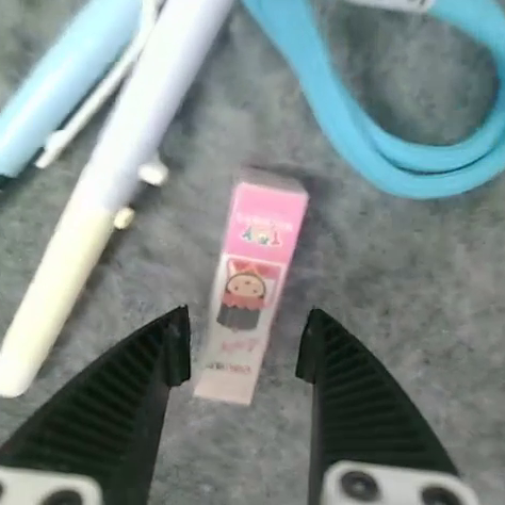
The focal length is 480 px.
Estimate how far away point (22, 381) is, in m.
0.13
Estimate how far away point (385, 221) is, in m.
0.13
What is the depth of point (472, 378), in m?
0.15
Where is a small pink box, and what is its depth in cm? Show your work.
Position in the image: (258, 260)
Endpoints: (226, 402), (275, 173)
Apparent size = sqrt((275 - 226)^2 + (402 - 173)^2) = 234 px
Real size ≈ 6.1 cm
Depth = focal length * real size / apparent size = 480 * 6.1 / 234 = 12.5 cm
